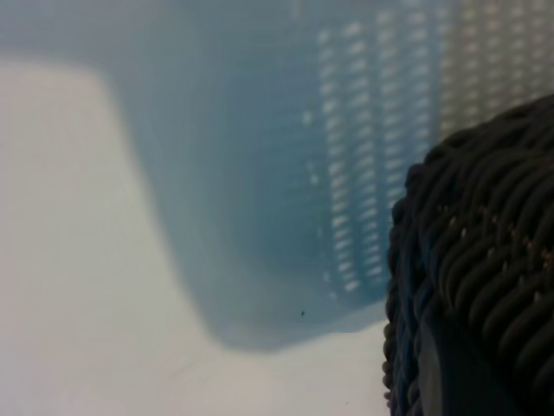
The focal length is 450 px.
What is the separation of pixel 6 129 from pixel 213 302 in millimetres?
119

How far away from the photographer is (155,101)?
6.44 inches

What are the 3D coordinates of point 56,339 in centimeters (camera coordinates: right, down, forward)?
(-9.9, 6.2, 19.7)

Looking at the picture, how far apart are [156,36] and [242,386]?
19.9 cm

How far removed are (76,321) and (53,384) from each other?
0.037 metres

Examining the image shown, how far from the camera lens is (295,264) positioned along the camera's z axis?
23.0cm

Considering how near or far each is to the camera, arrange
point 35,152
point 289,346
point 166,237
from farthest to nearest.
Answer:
point 289,346 > point 166,237 > point 35,152

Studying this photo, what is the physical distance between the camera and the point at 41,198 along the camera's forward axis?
166 mm

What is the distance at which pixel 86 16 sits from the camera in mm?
143

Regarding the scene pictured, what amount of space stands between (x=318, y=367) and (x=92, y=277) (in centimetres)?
15.4

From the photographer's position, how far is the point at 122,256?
0.627 feet

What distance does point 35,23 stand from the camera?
13.8cm

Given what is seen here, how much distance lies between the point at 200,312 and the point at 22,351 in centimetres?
7.7

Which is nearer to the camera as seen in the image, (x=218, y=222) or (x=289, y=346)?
(x=218, y=222)

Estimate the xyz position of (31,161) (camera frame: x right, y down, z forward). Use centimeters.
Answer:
(-8.8, -1.2, 15.9)

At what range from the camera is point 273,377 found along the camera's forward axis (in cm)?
26.8

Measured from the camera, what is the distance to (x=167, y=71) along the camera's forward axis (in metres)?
0.160

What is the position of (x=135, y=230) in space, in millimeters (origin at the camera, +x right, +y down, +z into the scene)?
(-61, 14, 188)

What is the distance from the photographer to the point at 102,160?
168 millimetres

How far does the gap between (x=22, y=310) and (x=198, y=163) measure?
0.094 meters

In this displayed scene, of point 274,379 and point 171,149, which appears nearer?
point 171,149

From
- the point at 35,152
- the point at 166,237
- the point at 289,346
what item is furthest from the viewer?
the point at 289,346
